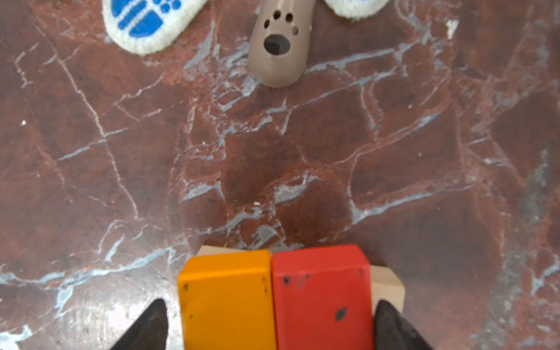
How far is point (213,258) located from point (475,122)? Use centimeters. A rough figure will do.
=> 11
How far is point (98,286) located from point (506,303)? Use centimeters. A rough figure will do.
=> 16
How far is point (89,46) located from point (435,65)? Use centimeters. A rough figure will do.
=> 13
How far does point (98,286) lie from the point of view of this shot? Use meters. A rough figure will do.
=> 0.12
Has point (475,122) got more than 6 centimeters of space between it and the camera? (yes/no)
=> Yes
